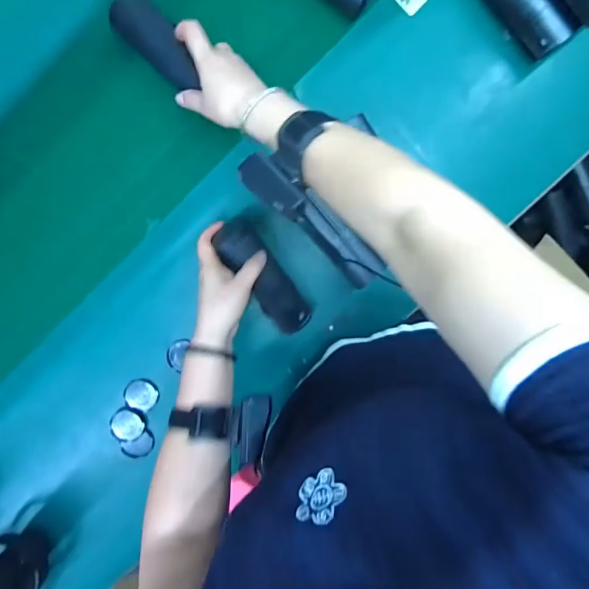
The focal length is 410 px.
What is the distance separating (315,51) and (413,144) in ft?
0.64

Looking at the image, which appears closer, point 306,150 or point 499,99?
point 306,150

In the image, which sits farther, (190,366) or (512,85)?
(512,85)

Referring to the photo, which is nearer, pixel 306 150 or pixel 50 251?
pixel 306 150

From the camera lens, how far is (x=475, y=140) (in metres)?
0.57

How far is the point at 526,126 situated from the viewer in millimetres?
569

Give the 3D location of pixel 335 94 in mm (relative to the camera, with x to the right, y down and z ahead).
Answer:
(55, -267, 542)

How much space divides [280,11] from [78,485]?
773mm

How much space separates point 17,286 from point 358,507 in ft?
2.10

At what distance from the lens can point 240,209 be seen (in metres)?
0.57

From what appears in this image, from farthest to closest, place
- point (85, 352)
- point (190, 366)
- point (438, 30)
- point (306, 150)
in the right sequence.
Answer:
point (85, 352)
point (438, 30)
point (190, 366)
point (306, 150)

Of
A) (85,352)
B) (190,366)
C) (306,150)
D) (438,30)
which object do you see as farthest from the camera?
(85,352)

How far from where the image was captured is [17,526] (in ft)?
2.08

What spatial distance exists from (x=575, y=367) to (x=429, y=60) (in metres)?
0.50

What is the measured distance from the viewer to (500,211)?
57.3cm

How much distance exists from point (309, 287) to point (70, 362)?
1.253 ft

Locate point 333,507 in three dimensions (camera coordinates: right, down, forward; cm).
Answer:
(2.4, 13.3, 25.4)

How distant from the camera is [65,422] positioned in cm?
63.8

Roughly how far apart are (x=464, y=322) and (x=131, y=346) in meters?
0.49

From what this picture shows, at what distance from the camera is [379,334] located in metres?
0.54

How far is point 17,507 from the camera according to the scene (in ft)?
2.10

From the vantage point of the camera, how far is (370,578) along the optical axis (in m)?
0.21

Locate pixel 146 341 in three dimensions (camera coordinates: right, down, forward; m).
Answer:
(-0.217, 0.070, 0.595)
